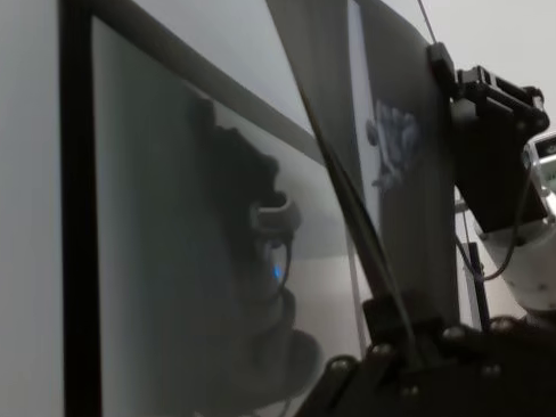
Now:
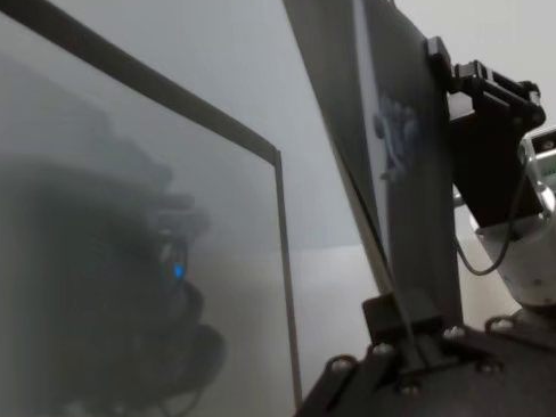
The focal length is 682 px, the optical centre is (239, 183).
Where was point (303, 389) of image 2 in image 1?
hidden
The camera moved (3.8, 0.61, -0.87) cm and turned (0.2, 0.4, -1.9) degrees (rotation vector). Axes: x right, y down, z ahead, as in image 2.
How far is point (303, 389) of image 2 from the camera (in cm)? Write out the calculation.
Match in image 1: hidden, so can't triangulate
Depth ≈ 46.1 cm
